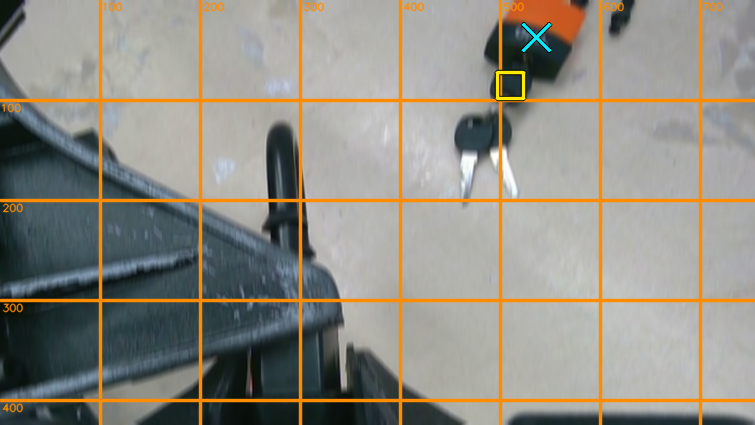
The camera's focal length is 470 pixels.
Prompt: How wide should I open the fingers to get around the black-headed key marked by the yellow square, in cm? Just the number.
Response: 2.3

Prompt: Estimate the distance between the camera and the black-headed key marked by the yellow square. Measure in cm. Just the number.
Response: 27.3

